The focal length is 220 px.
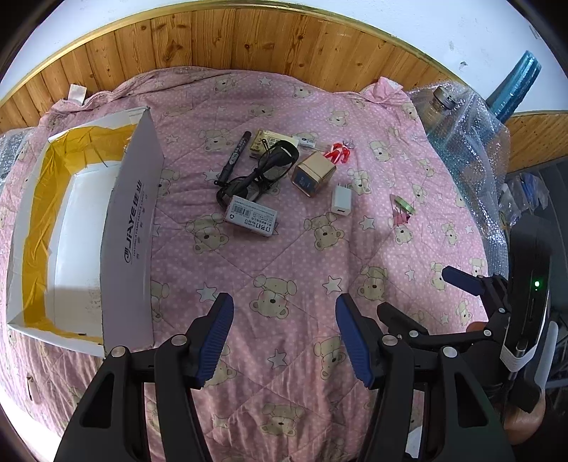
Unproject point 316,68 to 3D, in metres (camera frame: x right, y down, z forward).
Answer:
(0.080, -0.424, 0.412)

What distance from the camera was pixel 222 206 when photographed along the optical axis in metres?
0.315

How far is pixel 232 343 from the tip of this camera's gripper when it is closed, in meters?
0.174

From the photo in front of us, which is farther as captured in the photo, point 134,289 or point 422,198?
point 422,198

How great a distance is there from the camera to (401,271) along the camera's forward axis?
1.116ft

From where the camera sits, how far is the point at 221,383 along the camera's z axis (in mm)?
231

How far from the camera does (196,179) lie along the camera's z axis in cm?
32.2

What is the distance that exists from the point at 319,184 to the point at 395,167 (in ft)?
0.754

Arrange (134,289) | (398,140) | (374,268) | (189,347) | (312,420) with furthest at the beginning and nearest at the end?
(398,140) → (374,268) → (312,420) → (134,289) → (189,347)

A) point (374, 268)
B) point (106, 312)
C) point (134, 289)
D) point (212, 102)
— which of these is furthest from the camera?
point (212, 102)

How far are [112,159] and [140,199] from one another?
162 millimetres

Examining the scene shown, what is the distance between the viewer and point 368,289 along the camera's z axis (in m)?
0.319

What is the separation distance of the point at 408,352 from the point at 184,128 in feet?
1.494

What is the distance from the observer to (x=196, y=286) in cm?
27.0

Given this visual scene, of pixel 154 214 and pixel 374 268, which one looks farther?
pixel 374 268

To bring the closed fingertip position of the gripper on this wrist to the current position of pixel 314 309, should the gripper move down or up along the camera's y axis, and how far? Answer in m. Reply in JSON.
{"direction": "down", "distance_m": 0.062}

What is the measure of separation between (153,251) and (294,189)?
0.241m

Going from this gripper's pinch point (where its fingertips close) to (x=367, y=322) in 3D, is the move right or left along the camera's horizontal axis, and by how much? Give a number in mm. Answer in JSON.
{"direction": "right", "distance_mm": 38}

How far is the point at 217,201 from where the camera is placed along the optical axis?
319mm

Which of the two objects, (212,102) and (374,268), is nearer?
(374,268)

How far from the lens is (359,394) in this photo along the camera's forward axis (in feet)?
0.846

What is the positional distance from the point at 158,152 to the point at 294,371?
38.6 centimetres

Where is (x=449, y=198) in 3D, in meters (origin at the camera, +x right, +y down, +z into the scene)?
(0.425, -0.108, 0.432)

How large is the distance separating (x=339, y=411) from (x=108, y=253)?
0.360 meters

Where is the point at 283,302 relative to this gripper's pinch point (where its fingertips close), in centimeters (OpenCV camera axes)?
(0.0, 5.0, 15.9)

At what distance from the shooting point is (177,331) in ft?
0.806

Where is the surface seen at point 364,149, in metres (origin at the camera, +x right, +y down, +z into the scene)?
(0.173, -0.196, 0.417)
